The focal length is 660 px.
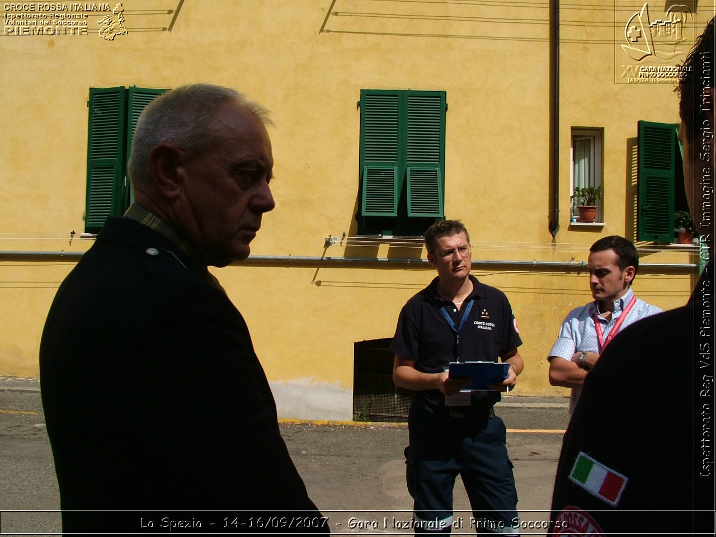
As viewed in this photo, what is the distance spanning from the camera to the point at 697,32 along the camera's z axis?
891 centimetres

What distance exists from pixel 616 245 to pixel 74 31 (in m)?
8.09

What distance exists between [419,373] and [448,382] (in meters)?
0.30

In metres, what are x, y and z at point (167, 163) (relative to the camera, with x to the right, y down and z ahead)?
(-0.43, -0.24, 1.51)

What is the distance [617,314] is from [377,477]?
3182mm

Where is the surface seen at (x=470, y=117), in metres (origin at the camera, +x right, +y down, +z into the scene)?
(1.51, -2.04, 8.91)

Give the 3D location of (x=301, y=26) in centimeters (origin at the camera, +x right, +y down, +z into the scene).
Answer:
(-76, -324, 885)

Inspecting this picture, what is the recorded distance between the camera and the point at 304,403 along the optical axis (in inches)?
343

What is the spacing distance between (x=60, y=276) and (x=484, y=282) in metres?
5.68

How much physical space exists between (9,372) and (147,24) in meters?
5.03

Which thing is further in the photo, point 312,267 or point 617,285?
point 312,267

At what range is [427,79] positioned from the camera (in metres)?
8.90

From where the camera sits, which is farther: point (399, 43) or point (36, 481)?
point (399, 43)

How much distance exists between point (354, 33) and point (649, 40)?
405 cm

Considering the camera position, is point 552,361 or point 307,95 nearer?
point 552,361

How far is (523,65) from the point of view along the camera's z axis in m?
8.92

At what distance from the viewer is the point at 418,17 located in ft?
29.2

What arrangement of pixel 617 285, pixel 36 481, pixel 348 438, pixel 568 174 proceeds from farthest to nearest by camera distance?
pixel 568 174 → pixel 348 438 → pixel 36 481 → pixel 617 285

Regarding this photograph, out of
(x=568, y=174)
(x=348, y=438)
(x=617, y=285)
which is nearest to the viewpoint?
(x=617, y=285)

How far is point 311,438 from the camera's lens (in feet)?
24.8

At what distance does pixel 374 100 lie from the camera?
8.82 meters

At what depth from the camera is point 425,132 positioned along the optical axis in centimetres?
888

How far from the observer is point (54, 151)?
354 inches
